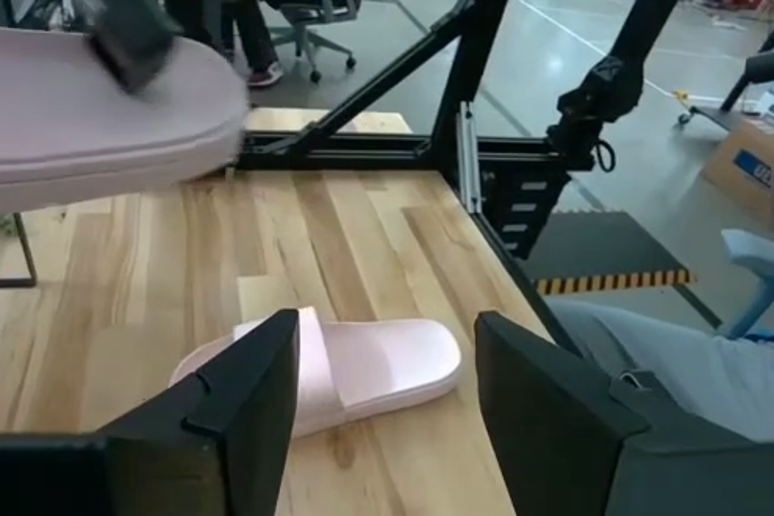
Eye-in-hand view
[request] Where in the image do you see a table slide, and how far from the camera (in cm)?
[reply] <346, 371>, 41.8 centimetres
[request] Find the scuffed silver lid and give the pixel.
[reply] The camera can't see the scuffed silver lid from here.
